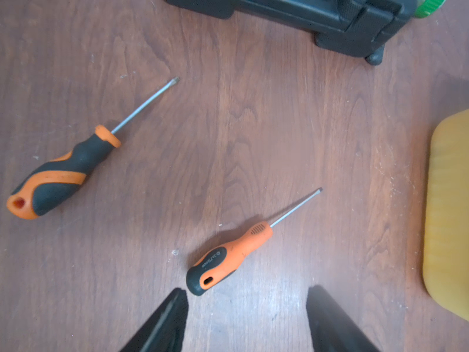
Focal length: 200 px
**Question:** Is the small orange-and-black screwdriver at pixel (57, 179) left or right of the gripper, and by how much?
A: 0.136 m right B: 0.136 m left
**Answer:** B

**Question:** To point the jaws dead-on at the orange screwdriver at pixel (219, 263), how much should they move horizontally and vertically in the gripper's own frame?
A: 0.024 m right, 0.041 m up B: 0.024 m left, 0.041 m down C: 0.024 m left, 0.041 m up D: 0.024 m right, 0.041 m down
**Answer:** B

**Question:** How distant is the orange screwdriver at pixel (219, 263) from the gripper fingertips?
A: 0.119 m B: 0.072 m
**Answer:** B

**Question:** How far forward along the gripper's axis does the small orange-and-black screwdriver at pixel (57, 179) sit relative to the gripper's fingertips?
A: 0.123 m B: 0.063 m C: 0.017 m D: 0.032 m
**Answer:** B

